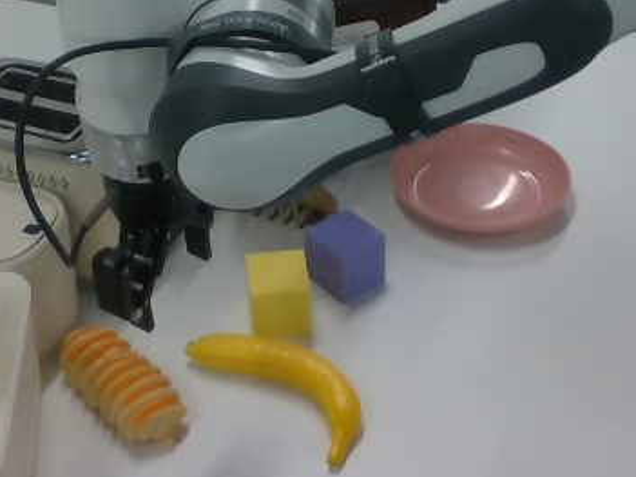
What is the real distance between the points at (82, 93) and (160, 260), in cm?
17.0
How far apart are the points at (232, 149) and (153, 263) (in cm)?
25.6
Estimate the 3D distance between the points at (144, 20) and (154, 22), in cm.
0.8
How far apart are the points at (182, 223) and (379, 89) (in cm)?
31.7
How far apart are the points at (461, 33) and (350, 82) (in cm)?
6.3
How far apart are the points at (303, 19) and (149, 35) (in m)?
0.096
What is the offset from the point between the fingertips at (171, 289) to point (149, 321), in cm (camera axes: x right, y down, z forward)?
-1.7, 1.9, -4.0
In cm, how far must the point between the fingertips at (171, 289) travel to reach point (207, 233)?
5.6
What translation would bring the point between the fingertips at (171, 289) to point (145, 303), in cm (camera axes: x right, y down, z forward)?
-1.9, 0.1, -6.2
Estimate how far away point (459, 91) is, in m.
0.585
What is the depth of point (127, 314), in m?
0.839
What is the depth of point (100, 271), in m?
0.817
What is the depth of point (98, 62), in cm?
69.8
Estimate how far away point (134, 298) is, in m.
0.852
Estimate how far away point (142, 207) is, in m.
0.797
